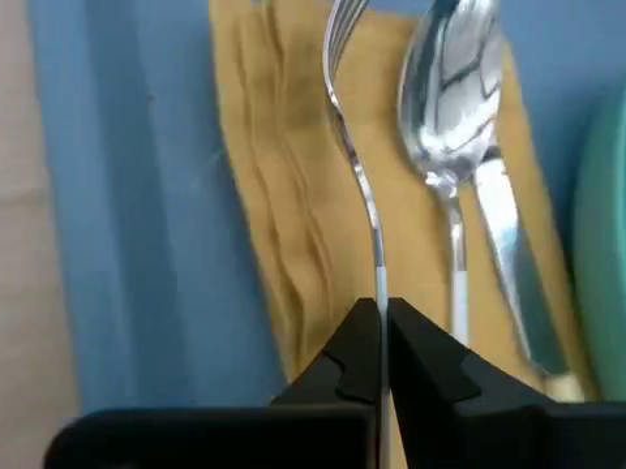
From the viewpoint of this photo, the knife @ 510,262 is 0.135 m away.
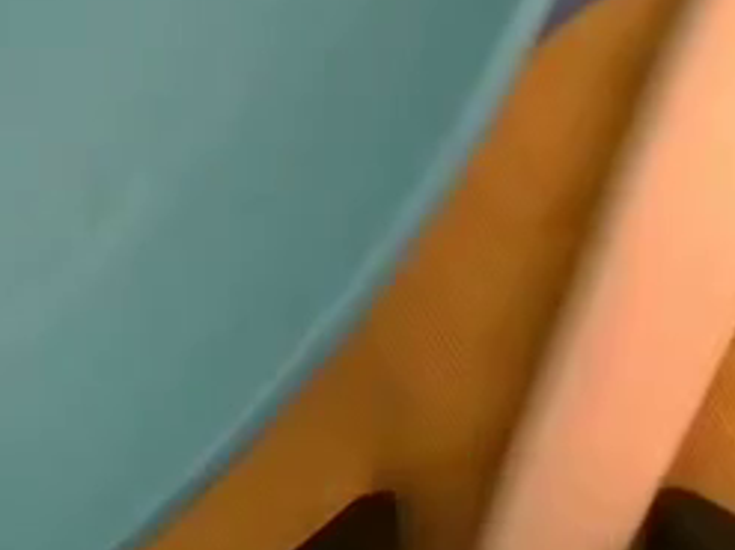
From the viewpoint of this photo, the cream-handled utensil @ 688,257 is 0.088 m away.
